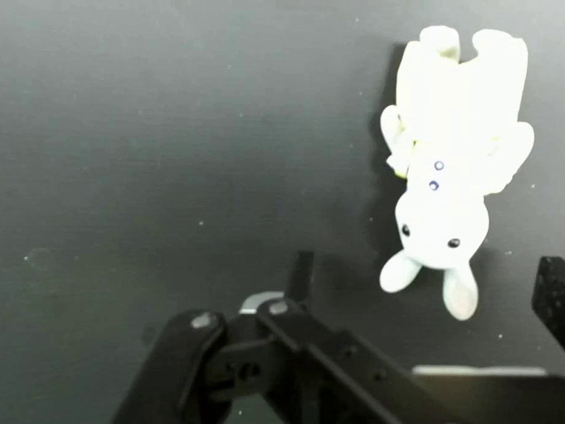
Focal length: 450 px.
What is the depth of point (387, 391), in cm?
8.1
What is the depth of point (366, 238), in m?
0.180
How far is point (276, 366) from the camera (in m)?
0.117
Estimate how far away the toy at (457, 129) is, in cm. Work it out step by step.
Physical size ≈ 9.7 cm
Opposite edges: (401, 290), (492, 30)
Size in pixels = sqrt((492 - 401)^2 + (290 - 30)^2) = 275 px
Distance = focal length * physical size / size in pixels = 450 * 9.7 / 275 = 15.9 cm
